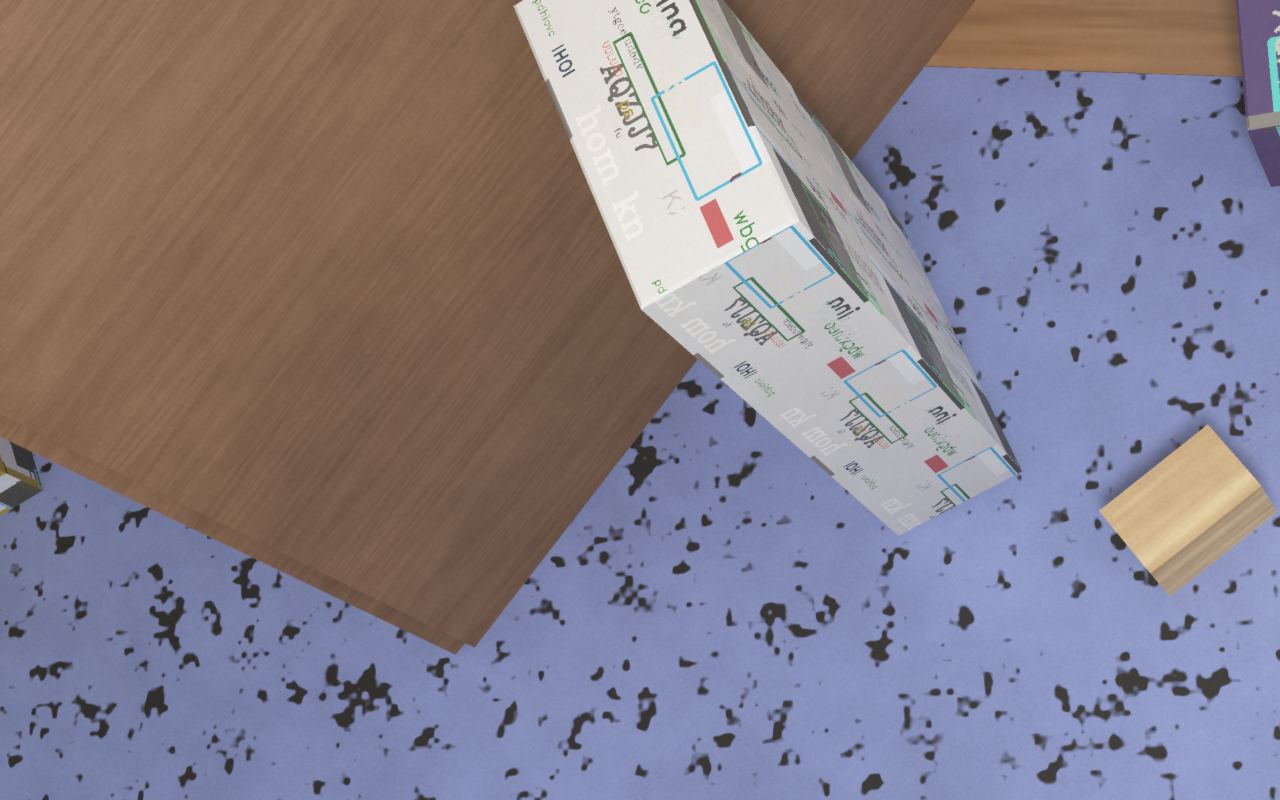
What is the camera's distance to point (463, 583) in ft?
2.274

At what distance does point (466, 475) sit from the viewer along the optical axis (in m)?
0.663

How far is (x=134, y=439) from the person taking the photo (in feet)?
1.825

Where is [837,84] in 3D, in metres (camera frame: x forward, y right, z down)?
(0.689, 0.056, -0.090)

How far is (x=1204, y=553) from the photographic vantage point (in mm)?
630

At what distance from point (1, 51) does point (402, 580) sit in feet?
0.792

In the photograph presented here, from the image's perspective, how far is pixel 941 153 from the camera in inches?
27.88

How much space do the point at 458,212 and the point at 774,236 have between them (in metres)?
0.115

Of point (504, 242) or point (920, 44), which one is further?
point (920, 44)

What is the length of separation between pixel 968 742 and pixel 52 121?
302 mm

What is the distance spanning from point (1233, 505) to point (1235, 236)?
0.287 ft

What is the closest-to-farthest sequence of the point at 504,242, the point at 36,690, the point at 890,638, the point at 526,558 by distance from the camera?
the point at 504,242
the point at 890,638
the point at 526,558
the point at 36,690

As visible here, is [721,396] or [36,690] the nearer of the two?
[721,396]

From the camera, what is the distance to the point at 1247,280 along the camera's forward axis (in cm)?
65.9

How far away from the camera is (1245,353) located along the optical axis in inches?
25.72

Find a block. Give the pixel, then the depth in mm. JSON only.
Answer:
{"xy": [1189, 510], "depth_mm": 620}

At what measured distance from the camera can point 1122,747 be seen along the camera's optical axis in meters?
0.633

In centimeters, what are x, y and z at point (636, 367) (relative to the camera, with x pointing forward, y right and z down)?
(69.6, -0.1, -0.9)
